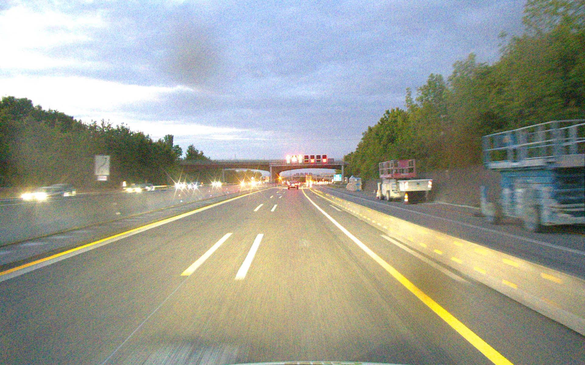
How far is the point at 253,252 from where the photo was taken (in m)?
10.6

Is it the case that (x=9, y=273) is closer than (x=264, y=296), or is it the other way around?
(x=264, y=296)

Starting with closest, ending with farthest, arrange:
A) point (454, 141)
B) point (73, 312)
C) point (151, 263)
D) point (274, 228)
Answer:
point (73, 312)
point (151, 263)
point (274, 228)
point (454, 141)

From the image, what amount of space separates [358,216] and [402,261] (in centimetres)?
1108

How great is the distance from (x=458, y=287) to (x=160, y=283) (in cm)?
442

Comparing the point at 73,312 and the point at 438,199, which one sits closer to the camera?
the point at 73,312

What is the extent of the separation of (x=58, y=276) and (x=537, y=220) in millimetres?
13073

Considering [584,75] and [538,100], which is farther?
[538,100]

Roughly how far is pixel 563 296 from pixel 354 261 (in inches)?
177

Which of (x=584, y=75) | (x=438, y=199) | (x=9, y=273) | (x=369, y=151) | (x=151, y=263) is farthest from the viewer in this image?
(x=369, y=151)

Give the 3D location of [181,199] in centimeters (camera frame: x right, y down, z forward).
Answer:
(-668, 113, 2832)

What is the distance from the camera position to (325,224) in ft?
57.5

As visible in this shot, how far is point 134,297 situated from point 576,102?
2608 centimetres

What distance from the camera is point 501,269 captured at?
272 inches

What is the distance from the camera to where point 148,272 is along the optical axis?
8132 millimetres

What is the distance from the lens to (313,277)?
25.8 ft

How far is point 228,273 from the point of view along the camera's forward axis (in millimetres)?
8126

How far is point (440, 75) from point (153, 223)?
130 feet

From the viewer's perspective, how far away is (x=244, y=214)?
21.9m

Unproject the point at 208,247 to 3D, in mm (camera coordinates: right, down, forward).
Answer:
(-2031, 1482, 11233)

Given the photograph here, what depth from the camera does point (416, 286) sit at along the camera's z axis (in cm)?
722

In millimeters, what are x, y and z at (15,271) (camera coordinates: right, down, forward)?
(-4658, 1447, 8137)

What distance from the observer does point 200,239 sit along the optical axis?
12.6 metres
